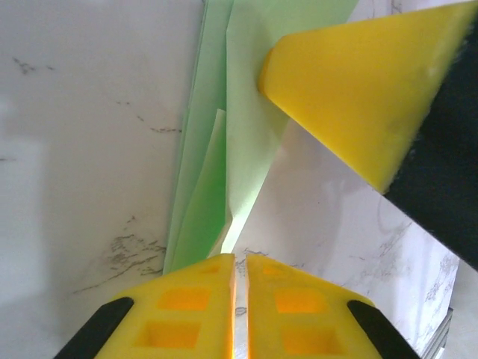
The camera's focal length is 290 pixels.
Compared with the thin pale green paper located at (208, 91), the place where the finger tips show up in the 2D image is lower.
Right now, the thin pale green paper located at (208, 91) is 0.057 meters from the gripper tips.
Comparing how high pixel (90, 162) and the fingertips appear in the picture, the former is higher.
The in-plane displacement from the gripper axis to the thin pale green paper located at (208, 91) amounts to 0.010 meters to the left and 0.052 meters up.
